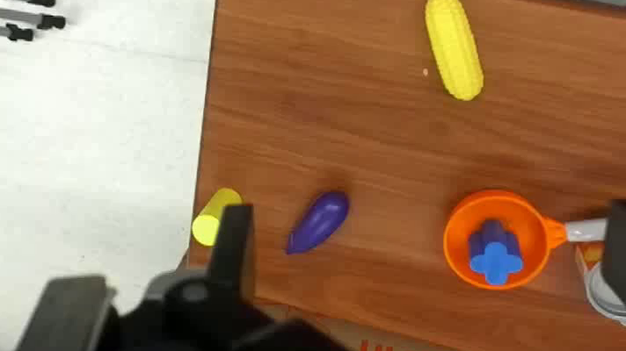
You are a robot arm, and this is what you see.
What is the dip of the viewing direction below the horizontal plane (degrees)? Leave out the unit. 64
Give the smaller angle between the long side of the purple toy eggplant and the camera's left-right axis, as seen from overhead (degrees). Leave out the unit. 51
